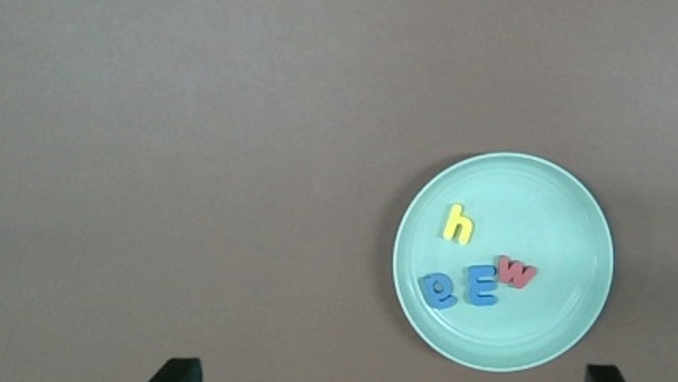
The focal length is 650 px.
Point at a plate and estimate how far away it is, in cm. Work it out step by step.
Location: (493, 316)
Edges: (393, 262), (612, 262)
Apparent size = 612 - 393 = 219 px
True size ~ 19.8 cm
Depth = focal length * true size / apparent size = 650 * 19.8 / 219 = 58.8 cm
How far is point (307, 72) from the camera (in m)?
0.590
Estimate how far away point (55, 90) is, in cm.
58.0
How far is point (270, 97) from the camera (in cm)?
58.9
